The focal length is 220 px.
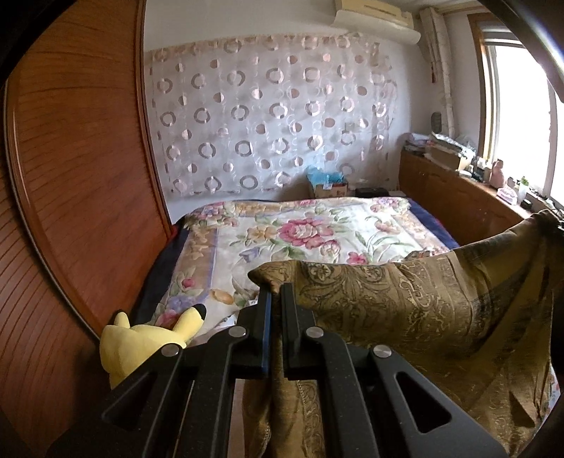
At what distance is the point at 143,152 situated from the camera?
76.4 cm

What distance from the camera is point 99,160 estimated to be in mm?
479

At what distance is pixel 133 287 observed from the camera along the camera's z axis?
25.46 inches

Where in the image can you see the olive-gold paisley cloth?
(405,299)

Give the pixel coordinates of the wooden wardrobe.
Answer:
(77,175)

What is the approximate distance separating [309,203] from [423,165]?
1.186m

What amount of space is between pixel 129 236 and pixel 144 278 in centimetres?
17.3

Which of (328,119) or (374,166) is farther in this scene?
(374,166)

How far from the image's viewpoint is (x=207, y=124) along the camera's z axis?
1.519 meters

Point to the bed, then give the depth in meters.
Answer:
(282,232), 0.986 meters

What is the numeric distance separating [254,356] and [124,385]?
0.046 meters

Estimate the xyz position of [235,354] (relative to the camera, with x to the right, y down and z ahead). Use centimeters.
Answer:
(-1.4, 4.0, 6.7)

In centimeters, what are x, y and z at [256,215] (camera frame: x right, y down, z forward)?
(-10.3, -11.8, 113.1)

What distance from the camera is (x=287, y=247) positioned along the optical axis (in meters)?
0.886

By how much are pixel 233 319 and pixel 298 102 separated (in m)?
1.620

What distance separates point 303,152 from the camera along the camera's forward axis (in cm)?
172.3

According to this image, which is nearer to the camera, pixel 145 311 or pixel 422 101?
pixel 145 311

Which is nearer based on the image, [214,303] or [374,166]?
[214,303]

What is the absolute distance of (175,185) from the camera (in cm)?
175.9

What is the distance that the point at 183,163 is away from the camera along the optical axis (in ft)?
5.482
